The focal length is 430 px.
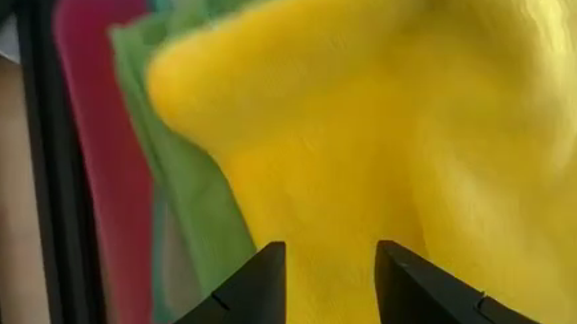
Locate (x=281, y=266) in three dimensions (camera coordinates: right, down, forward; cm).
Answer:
(-0.2, 2.4, 9.7)

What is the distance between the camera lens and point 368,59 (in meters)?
0.145

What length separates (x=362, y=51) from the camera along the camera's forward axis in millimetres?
142

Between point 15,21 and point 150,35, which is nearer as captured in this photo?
point 150,35

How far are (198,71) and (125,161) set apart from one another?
0.061 meters

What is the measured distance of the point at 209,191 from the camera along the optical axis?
17.0 cm

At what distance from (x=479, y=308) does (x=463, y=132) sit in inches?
3.65

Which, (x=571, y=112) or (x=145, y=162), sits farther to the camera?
(x=145, y=162)

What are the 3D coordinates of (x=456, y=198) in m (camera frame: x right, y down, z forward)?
(0.060, 0.013, 0.152)

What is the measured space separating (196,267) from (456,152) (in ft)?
0.355

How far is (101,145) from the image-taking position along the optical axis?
0.178 metres

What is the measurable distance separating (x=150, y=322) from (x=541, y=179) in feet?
0.536

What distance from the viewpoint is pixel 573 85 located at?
0.467ft

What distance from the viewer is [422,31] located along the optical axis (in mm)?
139

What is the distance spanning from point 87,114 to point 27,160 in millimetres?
76

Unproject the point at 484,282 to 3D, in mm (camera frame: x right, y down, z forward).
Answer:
(71, 44, 153)

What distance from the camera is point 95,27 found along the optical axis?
0.174 meters

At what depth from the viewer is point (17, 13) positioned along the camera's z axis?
8.59 inches

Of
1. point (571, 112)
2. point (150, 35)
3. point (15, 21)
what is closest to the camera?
point (571, 112)

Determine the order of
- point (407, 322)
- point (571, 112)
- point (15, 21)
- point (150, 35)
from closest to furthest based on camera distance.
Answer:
1. point (407, 322)
2. point (571, 112)
3. point (150, 35)
4. point (15, 21)

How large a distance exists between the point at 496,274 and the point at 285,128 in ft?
0.308

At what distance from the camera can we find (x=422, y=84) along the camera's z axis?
0.484 ft

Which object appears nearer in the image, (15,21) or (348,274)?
(348,274)
